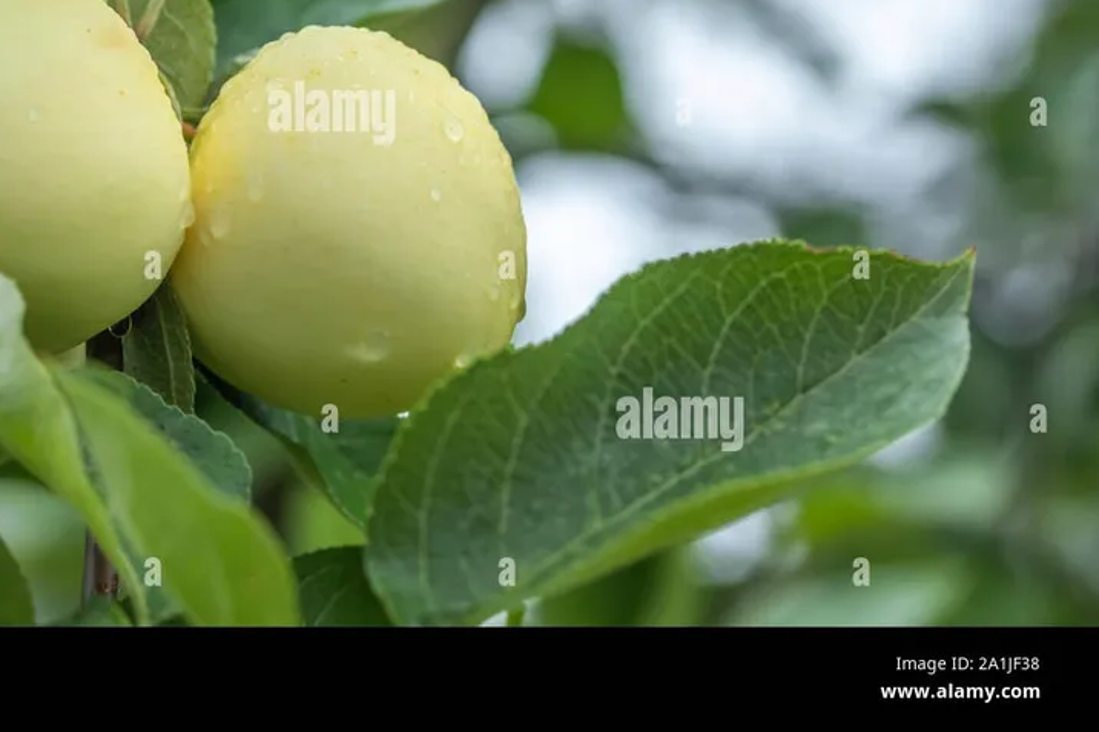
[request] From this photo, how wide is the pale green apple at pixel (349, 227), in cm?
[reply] Approx. 5.8 centimetres.
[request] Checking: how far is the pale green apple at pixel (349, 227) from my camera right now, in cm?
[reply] Approx. 39.0 centimetres.
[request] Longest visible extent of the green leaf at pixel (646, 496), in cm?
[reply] Approx. 9.4 centimetres.
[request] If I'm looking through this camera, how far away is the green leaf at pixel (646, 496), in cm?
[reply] Approx. 37.3 centimetres.
